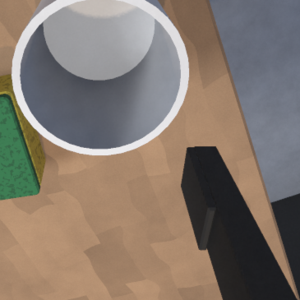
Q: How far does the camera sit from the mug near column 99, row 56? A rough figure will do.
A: 8 inches
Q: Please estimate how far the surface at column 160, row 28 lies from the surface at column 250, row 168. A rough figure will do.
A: 5 inches
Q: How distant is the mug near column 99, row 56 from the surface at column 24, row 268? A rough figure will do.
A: 7 inches
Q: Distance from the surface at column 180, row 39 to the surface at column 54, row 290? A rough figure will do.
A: 10 inches
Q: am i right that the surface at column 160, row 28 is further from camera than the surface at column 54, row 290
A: no
